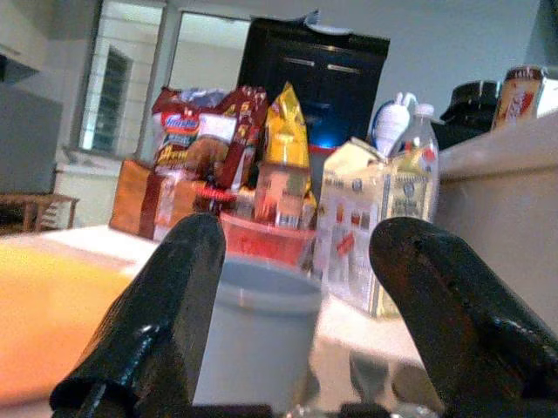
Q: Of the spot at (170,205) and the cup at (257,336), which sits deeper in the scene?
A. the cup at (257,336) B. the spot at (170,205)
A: B
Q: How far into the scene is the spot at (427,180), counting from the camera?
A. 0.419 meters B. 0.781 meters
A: A
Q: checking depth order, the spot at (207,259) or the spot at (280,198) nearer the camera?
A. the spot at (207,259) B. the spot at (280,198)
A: A
